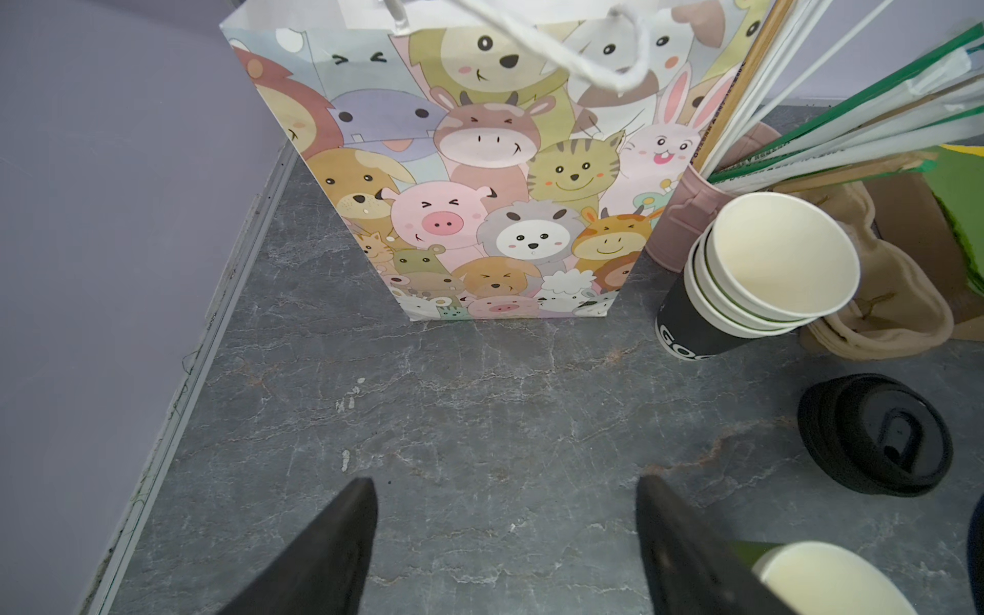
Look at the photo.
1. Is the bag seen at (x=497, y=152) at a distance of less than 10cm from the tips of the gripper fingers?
no
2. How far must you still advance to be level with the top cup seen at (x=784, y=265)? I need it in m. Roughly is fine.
about 0.17m
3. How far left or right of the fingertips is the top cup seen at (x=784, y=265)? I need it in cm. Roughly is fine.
right: 21cm
